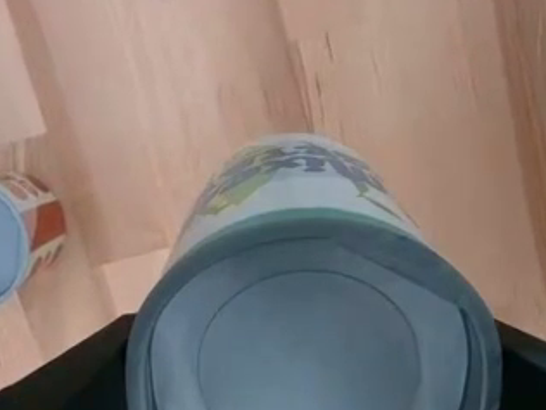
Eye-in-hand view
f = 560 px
Q1. Which is the closer of the two, the spot at [287, 87] or the can near [301, 383]?
A1. the can near [301, 383]

Q2. Estimate the distance from the camera to the spot at [438, 11]. Measure in centimeters.
A2. 30.9 cm

Q3. Camera distance of the spot at [375, 63], in centimeters?
A3. 31.0 cm

Q4. The spot at [260, 21] closer than 10 cm to the lens? True or false?
A4. false

